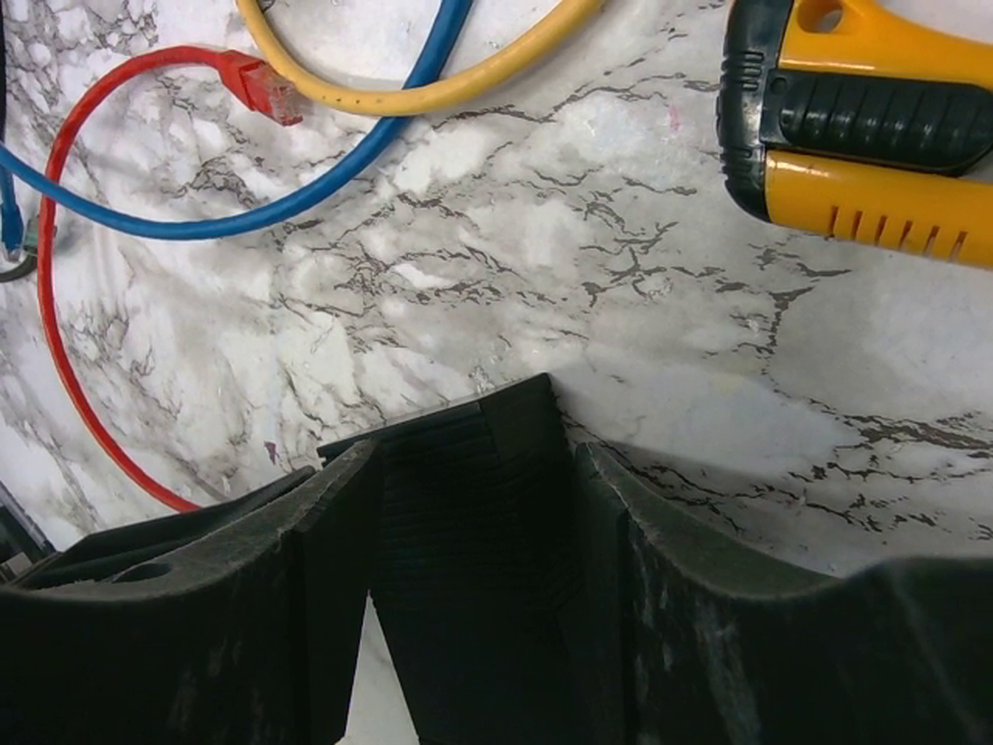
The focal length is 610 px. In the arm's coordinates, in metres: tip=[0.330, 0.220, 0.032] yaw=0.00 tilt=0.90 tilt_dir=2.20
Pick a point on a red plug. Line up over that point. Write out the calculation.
Red plug: pixel (250, 78)
Spot straight below the gripper: (477, 456)
Gap right in the image ~ -0.085 m
Gap up in the image ~ 0.103 m
Image right, in the arm's axes = (cos(yaw), sin(yaw)) = (cos(0.00), sin(0.00)) = (1.000, 0.000)
Image up, in the arm's axes = (-sin(yaw), cos(yaw)) = (0.000, 1.000)
Move = gap right * image right + gap up * image up = -0.085 * (1.000, 0.000) + 0.103 * (0.000, 1.000) = (-0.085, 0.103) m
New position = tip + move = (0.330, 0.220) + (-0.085, 0.103) = (0.245, 0.323) m
Length of the move = sqrt((-0.085)**2 + 0.103**2) = 0.134 m
Lined up before the move (within 0.02 m)? 0.134 >= 0.02, so no
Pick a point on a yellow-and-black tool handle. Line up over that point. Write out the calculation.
Yellow-and-black tool handle: pixel (854, 120)
Spot straight below the gripper: (477, 456)
Gap right in the image ~ 0.077 m
Gap up in the image ~ 0.066 m
Image right, in the arm's axes = (cos(yaw), sin(yaw)) = (cos(0.00), sin(0.00)) = (1.000, 0.000)
Image up, in the arm's axes = (-sin(yaw), cos(yaw)) = (0.000, 1.000)
Move = gap right * image right + gap up * image up = 0.077 * (1.000, 0.000) + 0.066 * (0.000, 1.000) = (0.077, 0.066) m
New position = tip + move = (0.330, 0.220) + (0.077, 0.066) = (0.407, 0.286) m
Length of the move = sqrt(0.077**2 + 0.066**2) = 0.101 m
Lined up before the move (within 0.02 m)? 0.101 >= 0.02, so no
